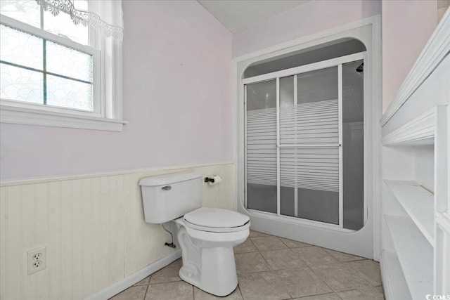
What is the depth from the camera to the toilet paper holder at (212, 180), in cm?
214.6
